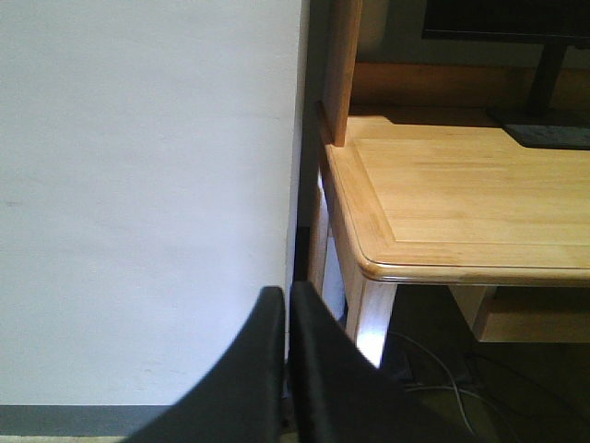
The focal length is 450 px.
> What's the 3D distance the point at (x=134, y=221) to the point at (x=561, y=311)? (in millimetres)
~620 millimetres
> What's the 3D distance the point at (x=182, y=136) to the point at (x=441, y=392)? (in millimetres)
~877 millimetres
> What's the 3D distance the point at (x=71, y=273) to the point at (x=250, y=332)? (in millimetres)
~820 millimetres
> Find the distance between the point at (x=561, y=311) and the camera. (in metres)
~0.500 metres
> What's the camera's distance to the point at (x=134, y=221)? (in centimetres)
~76.7 centimetres
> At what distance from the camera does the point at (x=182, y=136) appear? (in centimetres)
~69.2 centimetres
